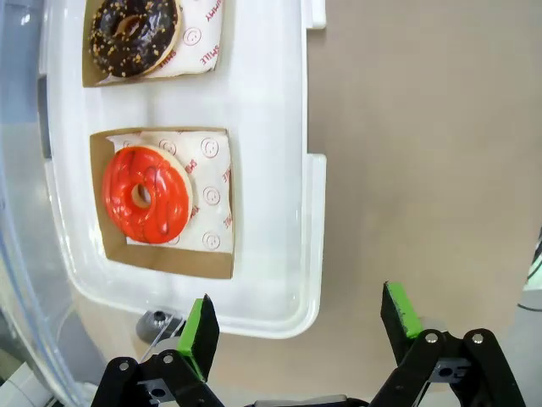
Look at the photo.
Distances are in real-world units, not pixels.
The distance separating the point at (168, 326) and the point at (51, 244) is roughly 8 inches.
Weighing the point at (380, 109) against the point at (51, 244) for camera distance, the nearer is the point at (380, 109).
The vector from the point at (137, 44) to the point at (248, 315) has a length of 11 inches.
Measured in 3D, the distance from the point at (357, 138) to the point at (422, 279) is 6 inches.
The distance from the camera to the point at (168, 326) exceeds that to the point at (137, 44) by 2 inches.
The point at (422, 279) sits 11 inches from the camera.
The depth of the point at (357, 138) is 10 inches.
